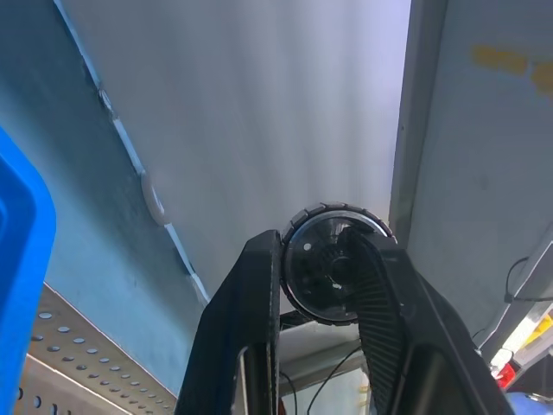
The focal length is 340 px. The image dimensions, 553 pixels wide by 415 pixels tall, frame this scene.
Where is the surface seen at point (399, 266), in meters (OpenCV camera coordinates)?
(0.028, 0.013, 0.075)

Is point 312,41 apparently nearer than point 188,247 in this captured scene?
Yes

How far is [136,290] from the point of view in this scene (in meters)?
0.383

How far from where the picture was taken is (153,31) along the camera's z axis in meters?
0.408

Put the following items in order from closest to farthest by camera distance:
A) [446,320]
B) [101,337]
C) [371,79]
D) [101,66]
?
[446,320], [101,337], [101,66], [371,79]

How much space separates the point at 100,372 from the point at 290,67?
431 millimetres

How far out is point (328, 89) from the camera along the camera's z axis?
52.2 cm

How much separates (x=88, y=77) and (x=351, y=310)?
0.456m

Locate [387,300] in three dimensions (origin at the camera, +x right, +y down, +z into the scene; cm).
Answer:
(2.3, 1.9, 6.8)

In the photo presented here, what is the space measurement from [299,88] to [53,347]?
1.440ft

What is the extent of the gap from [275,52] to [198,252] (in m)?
0.378

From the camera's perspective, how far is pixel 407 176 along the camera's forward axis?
1.979ft

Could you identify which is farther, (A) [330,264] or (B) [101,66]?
(B) [101,66]

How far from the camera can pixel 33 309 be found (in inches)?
4.91

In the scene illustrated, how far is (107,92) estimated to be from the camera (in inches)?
17.40

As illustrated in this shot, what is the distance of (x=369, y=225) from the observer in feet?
0.322

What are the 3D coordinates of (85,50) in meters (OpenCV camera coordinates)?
(-0.233, -0.195, 0.410)

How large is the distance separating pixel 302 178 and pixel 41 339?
1.538 feet

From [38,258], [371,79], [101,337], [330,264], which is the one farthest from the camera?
[371,79]

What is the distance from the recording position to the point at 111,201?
1.283ft

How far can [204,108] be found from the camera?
1.582 feet

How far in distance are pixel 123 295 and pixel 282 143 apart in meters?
0.330

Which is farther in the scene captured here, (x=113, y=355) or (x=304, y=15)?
(x=304, y=15)
